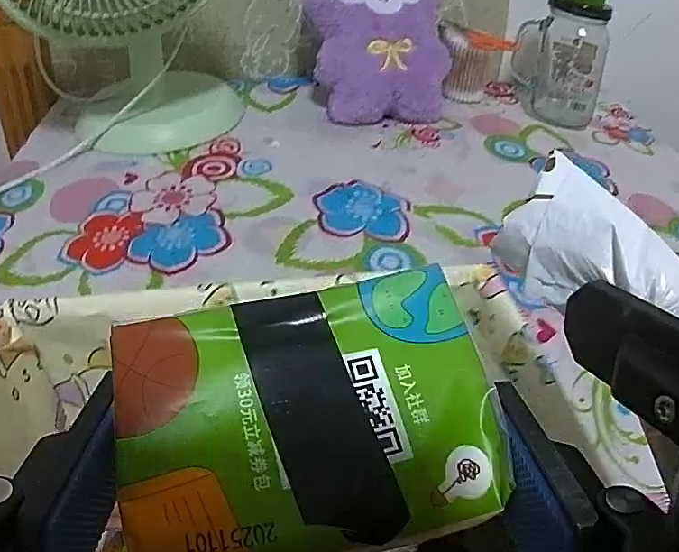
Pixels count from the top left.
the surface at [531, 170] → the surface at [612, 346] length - 417 millimeters
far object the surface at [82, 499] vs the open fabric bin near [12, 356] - the open fabric bin near [12, 356]
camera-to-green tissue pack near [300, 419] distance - 99 millimeters
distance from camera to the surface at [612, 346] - 101 millimeters
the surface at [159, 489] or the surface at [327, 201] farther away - the surface at [327, 201]
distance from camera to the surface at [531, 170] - 484 millimeters
